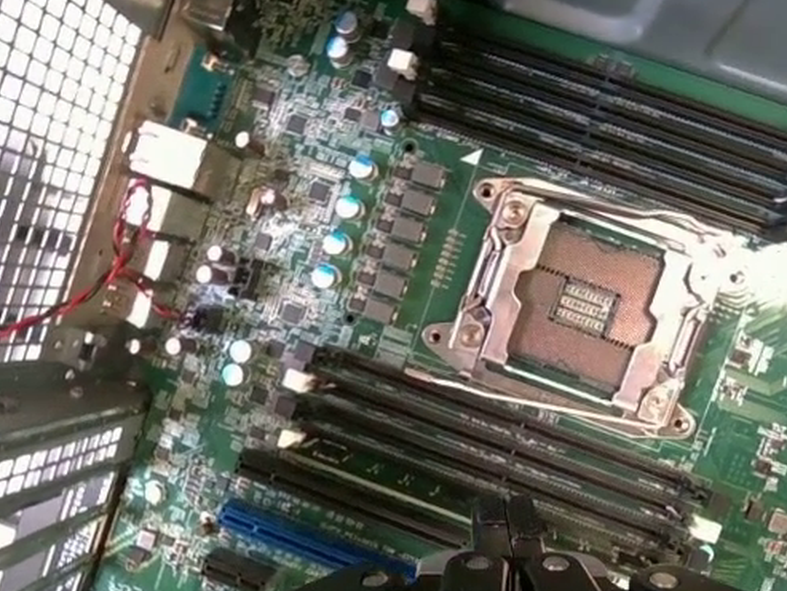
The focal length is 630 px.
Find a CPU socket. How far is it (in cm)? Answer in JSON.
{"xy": [591, 291], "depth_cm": 22.4}
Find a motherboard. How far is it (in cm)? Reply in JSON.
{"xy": [487, 254], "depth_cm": 22.5}
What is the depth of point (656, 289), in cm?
22.0
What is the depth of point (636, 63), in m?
0.22
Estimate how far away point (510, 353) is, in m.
0.23
